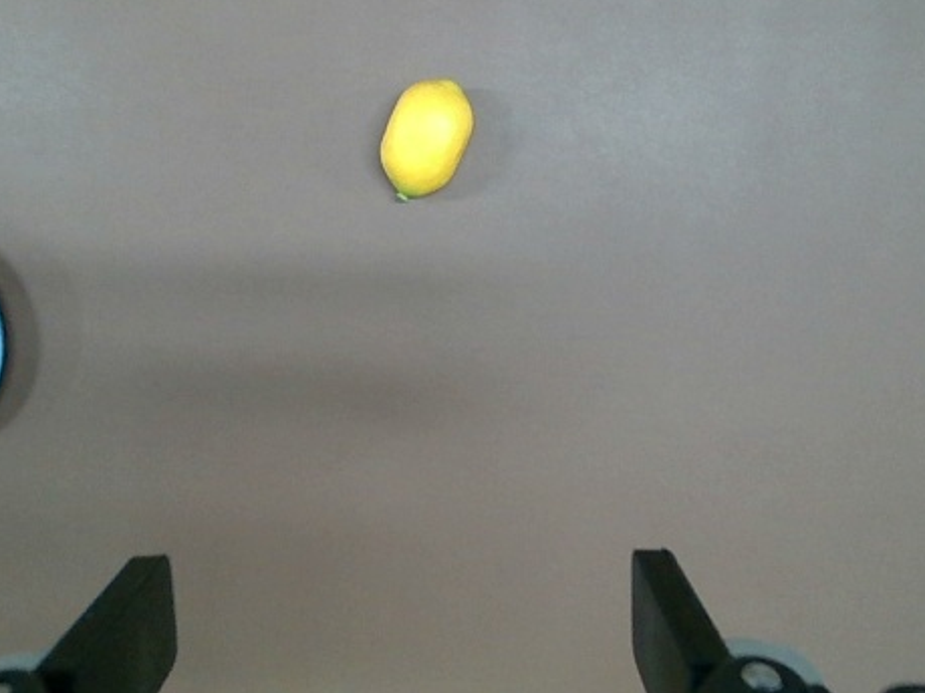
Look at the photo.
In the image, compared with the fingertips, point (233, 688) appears lower.
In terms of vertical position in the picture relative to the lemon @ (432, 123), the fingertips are further down.
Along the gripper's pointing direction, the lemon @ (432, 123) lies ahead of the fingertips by 38.3 cm.
